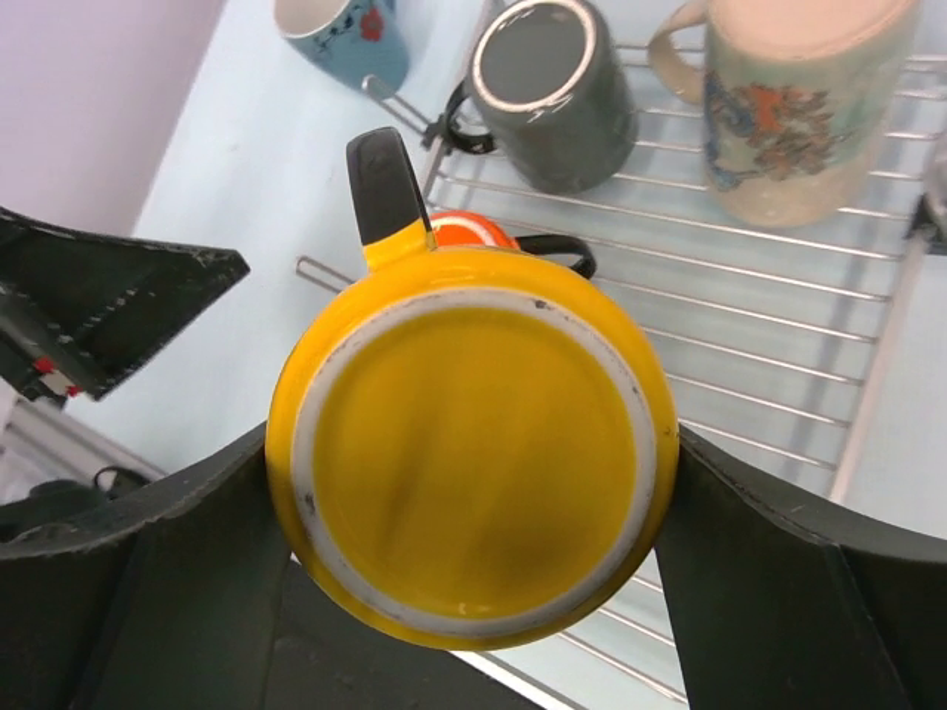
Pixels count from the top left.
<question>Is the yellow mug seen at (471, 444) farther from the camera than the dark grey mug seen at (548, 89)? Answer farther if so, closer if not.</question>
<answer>closer</answer>
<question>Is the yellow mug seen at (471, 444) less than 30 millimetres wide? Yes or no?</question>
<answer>No</answer>
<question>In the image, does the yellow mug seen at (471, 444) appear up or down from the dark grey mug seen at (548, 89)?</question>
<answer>down</answer>
